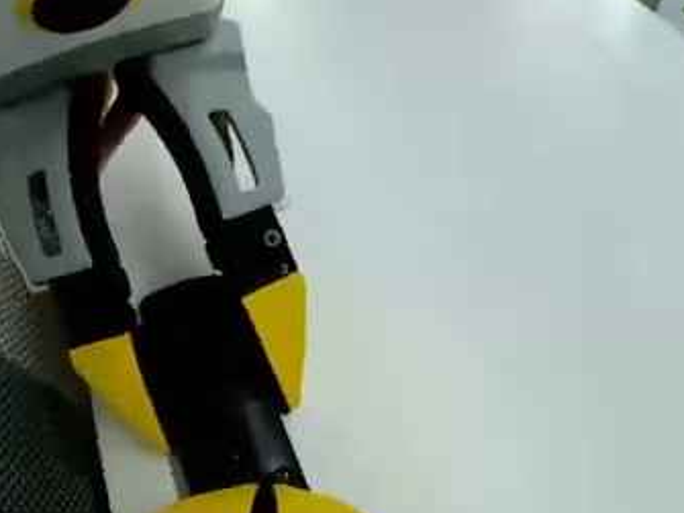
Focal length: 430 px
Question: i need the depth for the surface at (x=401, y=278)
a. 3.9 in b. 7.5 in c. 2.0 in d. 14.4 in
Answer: b. 7.5 in

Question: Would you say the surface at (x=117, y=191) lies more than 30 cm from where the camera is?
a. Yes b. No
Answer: b. No

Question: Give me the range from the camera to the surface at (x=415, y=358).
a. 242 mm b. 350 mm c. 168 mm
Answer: c. 168 mm

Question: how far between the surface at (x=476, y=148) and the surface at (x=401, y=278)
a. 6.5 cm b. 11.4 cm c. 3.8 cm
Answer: b. 11.4 cm

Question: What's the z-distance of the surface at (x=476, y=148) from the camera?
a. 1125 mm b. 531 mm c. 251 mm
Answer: c. 251 mm

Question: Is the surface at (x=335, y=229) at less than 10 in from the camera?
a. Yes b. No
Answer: a. Yes

